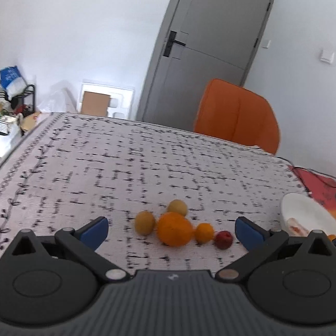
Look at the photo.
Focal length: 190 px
### From where this photo was taken, how far away is the large orange at 175,229? Measure in centimeters. A rough figure will do. Number only.
20

### delta depth the surface at 137,124 vs the dark red fruit at 223,239? Measure in centimeters. A rough figure will do. Number only.
24

### Please report the distance between the lens and the table at 128,165. Measure in centimeters. A rough figure will do. Number only.
31

### How far does the surface at 307,62 lie from the point of view of this shot? Measure in centimeters. A rough figure will do. Number only.
88

### What's the range from the camera to the surface at 44,59? Measure in centimeters. A rough figure will do. Number only.
122

